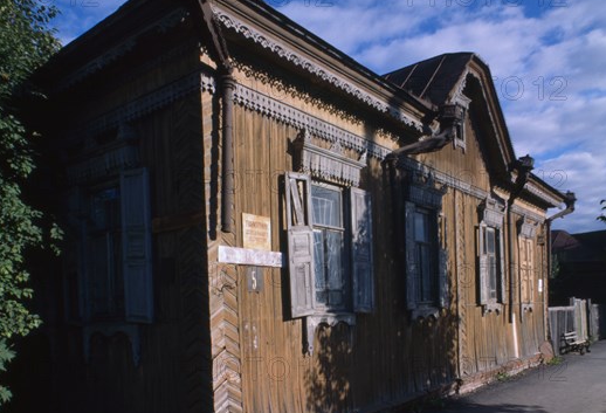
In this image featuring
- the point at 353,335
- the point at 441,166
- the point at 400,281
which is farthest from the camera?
the point at 441,166

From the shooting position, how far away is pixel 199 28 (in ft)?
18.4

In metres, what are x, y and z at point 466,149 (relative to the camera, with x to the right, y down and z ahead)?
(3.62, -1.27, 12.44)

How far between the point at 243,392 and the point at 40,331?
385 cm

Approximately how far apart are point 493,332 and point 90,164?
9.69m

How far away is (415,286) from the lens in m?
9.63

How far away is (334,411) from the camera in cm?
716

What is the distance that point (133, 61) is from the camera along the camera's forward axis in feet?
21.8

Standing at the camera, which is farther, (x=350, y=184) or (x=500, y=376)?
(x=500, y=376)

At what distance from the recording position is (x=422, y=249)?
33.6ft

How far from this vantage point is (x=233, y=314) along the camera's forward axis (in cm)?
581

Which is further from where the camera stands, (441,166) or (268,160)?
(441,166)

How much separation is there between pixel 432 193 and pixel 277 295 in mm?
4967

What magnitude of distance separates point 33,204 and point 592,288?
1140 inches

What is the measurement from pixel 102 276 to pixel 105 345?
2.92ft

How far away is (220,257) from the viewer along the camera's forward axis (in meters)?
5.73

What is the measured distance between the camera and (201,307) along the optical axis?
5.62 metres

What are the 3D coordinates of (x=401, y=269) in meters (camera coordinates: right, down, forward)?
(1.62, 1.04, 9.11)

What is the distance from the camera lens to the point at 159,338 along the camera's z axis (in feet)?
19.9

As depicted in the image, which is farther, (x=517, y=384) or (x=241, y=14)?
(x=517, y=384)

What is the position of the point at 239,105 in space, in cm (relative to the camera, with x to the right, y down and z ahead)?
(-72, -114, 629)

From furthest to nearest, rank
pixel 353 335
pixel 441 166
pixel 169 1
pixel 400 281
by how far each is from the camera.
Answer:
pixel 441 166 → pixel 400 281 → pixel 353 335 → pixel 169 1

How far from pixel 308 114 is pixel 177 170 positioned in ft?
6.89
